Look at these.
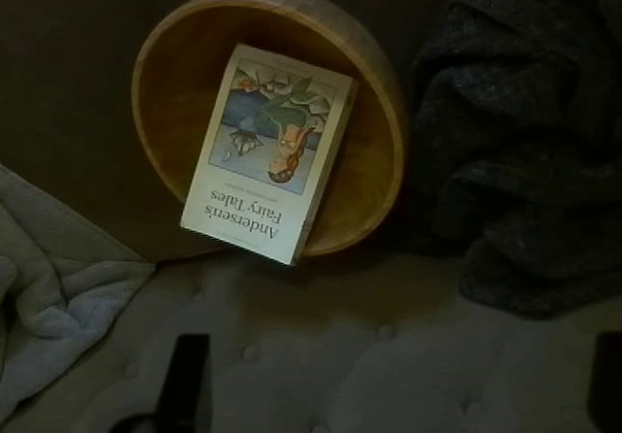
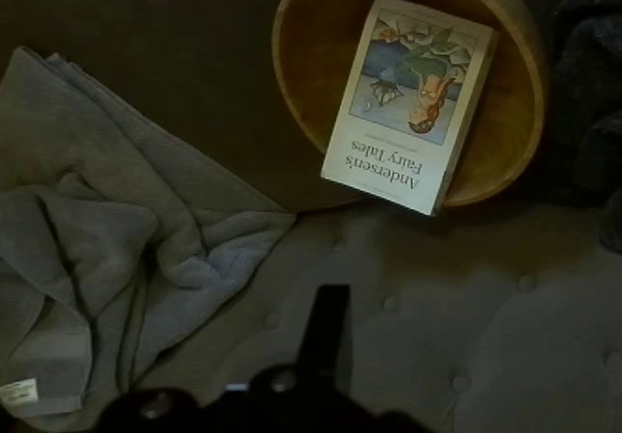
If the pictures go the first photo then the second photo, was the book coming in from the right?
no
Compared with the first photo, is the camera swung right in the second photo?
no
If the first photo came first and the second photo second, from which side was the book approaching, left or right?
left
